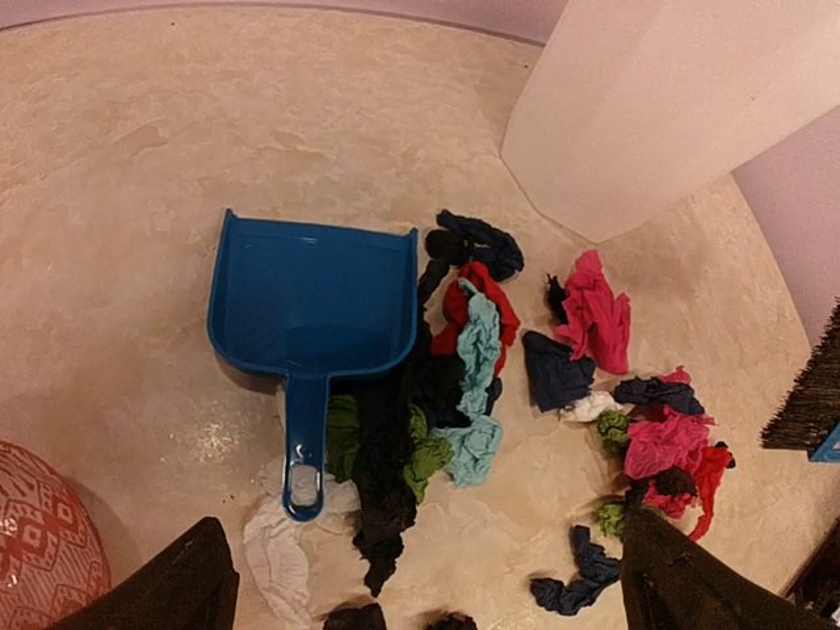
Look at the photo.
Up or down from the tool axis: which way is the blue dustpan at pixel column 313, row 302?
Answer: down
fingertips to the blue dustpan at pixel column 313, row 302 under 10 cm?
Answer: no
